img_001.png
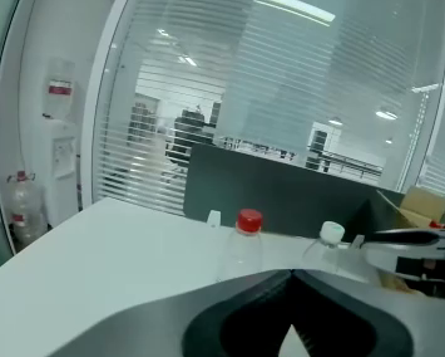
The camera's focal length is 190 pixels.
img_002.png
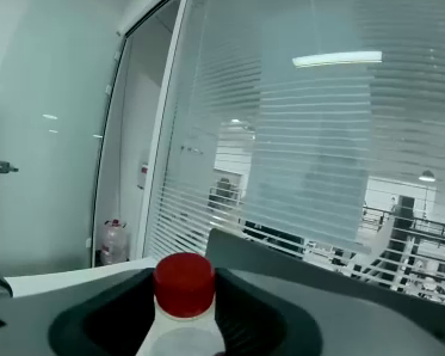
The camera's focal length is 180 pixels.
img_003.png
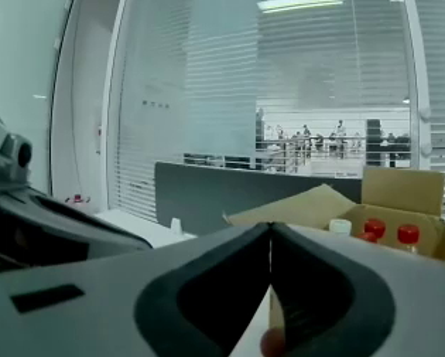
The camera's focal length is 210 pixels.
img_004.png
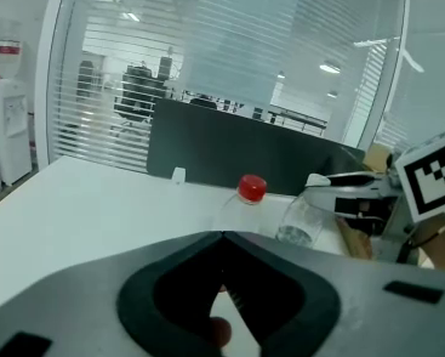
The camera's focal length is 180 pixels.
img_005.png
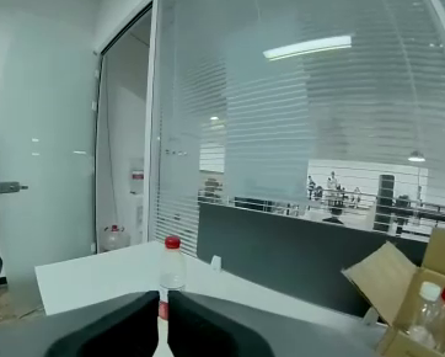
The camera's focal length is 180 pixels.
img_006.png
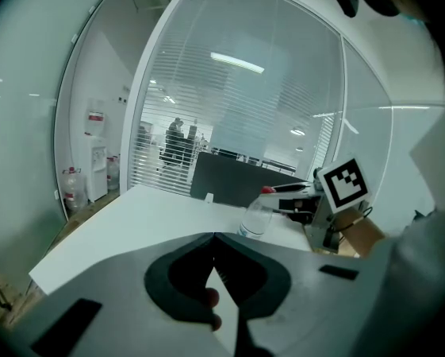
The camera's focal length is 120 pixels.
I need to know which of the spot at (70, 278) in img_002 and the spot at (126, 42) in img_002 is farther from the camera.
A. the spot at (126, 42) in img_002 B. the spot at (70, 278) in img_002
A. the spot at (126, 42) in img_002
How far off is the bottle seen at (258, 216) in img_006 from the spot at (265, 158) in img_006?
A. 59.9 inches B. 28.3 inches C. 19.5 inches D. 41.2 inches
C. 19.5 inches
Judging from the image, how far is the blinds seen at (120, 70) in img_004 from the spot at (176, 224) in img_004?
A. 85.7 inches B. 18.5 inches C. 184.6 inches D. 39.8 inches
B. 18.5 inches
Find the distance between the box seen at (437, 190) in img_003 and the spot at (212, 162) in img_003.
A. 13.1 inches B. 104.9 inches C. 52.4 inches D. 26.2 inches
D. 26.2 inches
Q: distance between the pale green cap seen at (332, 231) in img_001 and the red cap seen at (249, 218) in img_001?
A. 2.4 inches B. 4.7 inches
B. 4.7 inches
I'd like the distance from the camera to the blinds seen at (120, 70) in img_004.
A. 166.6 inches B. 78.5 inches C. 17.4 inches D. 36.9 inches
C. 17.4 inches
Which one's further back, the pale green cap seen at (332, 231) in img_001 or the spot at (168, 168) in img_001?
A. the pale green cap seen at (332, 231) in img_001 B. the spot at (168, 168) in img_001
B. the spot at (168, 168) in img_001
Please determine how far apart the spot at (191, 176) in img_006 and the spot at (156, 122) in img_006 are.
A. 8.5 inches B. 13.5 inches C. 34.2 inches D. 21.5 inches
B. 13.5 inches
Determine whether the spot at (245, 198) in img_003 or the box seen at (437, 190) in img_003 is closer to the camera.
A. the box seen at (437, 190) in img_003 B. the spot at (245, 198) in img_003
A. the box seen at (437, 190) in img_003
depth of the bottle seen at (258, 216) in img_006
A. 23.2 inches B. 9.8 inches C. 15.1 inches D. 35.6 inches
B. 9.8 inches
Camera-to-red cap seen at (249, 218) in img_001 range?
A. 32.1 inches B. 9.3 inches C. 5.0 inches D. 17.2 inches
B. 9.3 inches
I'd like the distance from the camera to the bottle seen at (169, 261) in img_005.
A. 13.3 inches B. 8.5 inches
A. 13.3 inches
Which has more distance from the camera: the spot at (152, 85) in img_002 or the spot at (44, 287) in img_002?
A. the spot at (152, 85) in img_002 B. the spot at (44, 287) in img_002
A. the spot at (152, 85) in img_002
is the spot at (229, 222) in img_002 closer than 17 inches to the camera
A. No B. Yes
A. No
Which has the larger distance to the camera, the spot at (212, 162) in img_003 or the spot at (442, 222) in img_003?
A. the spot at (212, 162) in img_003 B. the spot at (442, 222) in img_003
A. the spot at (212, 162) in img_003
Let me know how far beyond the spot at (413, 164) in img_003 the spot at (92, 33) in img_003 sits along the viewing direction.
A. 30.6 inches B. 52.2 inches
B. 52.2 inches
